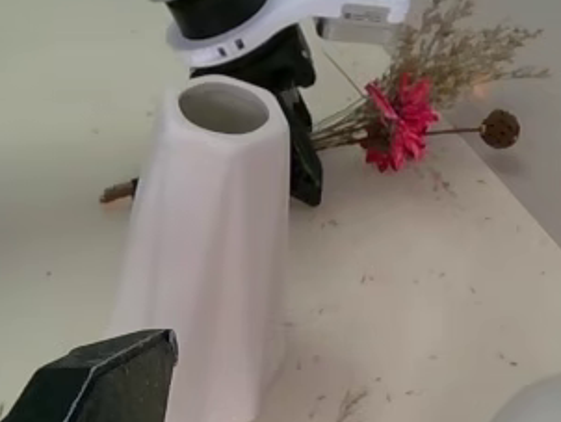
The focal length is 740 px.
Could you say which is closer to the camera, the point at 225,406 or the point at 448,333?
the point at 225,406

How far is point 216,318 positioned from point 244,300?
12mm

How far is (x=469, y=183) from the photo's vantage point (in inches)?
19.37

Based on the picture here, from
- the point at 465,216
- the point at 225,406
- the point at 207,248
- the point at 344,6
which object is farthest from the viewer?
the point at 465,216

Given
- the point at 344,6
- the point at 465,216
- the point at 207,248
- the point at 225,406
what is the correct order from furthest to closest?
the point at 465,216
the point at 344,6
the point at 225,406
the point at 207,248

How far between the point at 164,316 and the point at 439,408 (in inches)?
6.06

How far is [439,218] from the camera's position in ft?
1.51

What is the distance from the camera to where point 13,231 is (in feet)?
1.28

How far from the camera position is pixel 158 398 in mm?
97

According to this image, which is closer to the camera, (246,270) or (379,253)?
(246,270)

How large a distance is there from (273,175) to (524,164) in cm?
32.2

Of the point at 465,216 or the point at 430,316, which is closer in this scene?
the point at 430,316

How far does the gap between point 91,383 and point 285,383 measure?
0.28m

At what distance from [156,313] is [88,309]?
9.8cm

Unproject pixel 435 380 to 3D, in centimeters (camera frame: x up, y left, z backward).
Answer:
(-8.5, -7.8, -36.3)

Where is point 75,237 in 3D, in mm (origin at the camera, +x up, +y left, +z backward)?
(-14, 106, -394)

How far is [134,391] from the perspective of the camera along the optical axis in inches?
3.39

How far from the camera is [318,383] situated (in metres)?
0.35

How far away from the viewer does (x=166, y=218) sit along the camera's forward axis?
251mm

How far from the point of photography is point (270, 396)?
0.34 meters

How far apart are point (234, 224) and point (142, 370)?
16.0 centimetres

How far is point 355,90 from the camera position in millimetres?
555

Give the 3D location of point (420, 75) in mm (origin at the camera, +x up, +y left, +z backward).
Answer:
(88, -92, -485)
